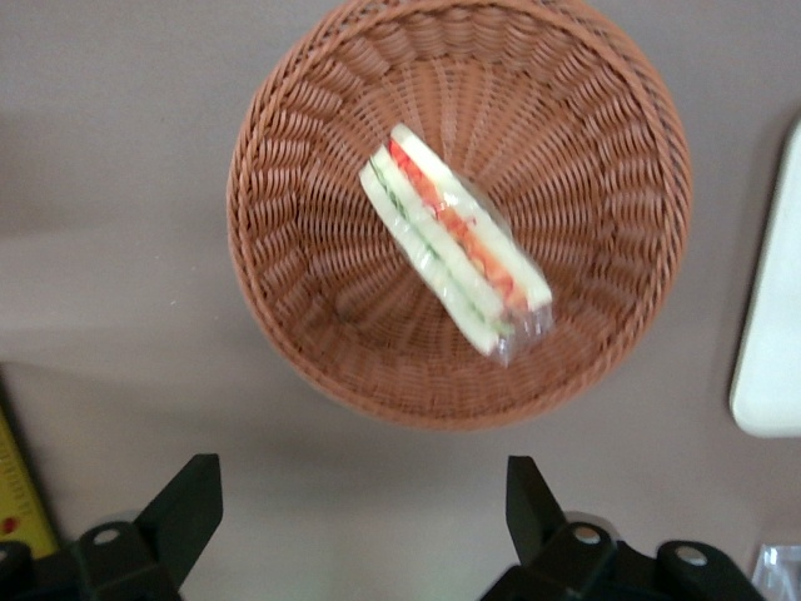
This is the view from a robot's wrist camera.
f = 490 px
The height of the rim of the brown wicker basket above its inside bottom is 45 millimeters.
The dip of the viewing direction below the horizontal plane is 68°.
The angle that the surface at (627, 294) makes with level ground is 61°.
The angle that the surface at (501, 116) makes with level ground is 7°.
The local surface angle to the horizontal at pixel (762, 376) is 1°.
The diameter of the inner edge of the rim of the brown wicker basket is 276 millimeters.
